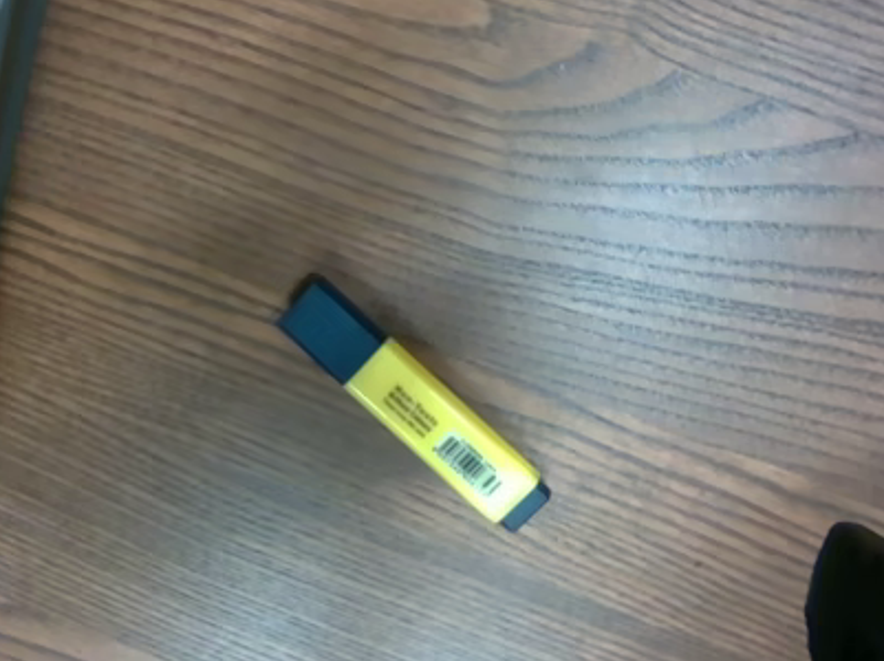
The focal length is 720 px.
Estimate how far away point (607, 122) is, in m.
0.249
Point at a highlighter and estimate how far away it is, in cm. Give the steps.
Location: (411, 402)
Edges: (294, 295), (533, 514)
Span in the image = √((533 − 294)² + (514 − 295)²) = 324 px
True span ≈ 11.6 cm
Depth = focal length × true span / span in the image = 720 × 11.6 / 324 = 25.8 cm
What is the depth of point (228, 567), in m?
0.285
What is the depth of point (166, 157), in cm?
26.5
